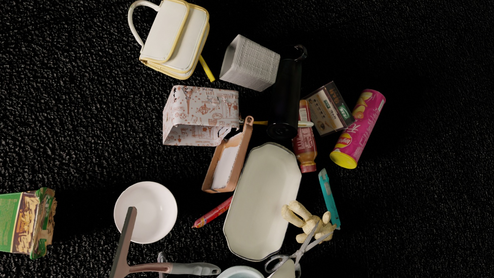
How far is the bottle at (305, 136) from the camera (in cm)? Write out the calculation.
Edges: (300, 100), (308, 172)
True span parallel to the image plane ≈ 17.7 cm
Span in the image = sqrt((308 - 300)^2 + (172 - 100)^2) = 72 px
Focal length ≈ 350 px
Distance from the camera = focal length * true span / span in the image = 350 * 17.7 / 72 = 86.0 cm
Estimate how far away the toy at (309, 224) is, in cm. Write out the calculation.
Edges: (294, 200), (316, 239)
True span parallel to the image plane ≈ 10.3 cm
Span in the image = sqrt((316 - 294)^2 + (239 - 200)^2) = 45 px
Distance from the camera = focal length * true span / span in the image = 350 * 10.3 / 45 = 80.1 cm
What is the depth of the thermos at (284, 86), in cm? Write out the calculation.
Edges: (293, 46), (281, 140)
True span parallel to the image plane ≈ 22.0 cm
Span in the image = sqrt((293 - 281)^2 + (140 - 46)^2) = 95 px
Distance from the camera = focal length * true span / span in the image = 350 * 22.0 / 95 = 81.1 cm
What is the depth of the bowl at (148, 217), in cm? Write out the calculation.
Edges: (113, 212), (177, 212)
True span parallel to the image plane ≈ 12.9 cm
Span in the image = 177 - 113 = 64 px
Distance from the camera = focal length * true span / span in the image = 350 * 12.9 / 64 = 70.5 cm
